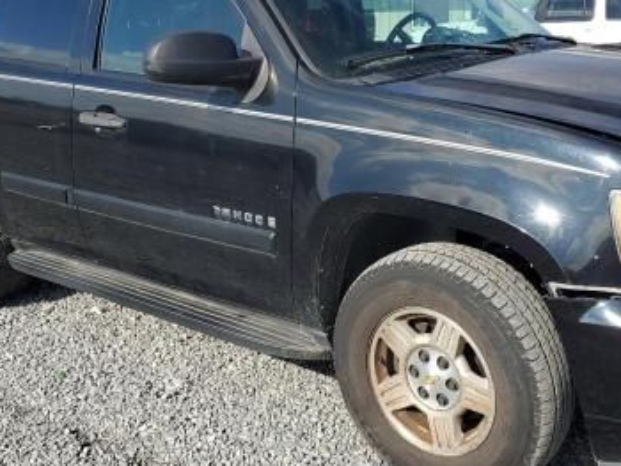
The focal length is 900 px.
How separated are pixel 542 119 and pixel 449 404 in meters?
0.99

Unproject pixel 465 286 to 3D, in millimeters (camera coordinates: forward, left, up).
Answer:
(2750, -479, -164)

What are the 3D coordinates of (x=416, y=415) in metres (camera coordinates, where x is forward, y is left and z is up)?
(3.13, -0.37, -0.63)

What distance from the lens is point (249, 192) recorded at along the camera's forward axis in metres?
3.36

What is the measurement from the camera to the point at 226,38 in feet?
10.6

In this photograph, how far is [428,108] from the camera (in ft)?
9.46

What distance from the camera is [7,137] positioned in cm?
441

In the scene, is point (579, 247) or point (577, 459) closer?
point (579, 247)

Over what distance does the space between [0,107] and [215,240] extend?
153cm

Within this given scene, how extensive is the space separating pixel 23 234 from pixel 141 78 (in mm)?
1275

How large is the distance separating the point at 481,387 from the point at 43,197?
239 cm

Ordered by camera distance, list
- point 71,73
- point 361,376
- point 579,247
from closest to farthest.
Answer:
point 579,247
point 361,376
point 71,73

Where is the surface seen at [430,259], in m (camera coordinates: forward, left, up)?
(2.87, -0.38, -0.09)

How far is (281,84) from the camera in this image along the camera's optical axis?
3.26m

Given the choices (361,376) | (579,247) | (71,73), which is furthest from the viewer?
(71,73)

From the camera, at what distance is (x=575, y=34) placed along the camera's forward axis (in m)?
14.2

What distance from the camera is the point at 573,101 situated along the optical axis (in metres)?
2.83

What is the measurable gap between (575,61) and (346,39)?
92 centimetres

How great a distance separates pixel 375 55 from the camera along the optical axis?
3.41 m

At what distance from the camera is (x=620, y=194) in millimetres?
2478

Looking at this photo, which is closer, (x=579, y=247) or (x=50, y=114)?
(x=579, y=247)

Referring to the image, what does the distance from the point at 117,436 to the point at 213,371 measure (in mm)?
652

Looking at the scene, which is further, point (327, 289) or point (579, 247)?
point (327, 289)
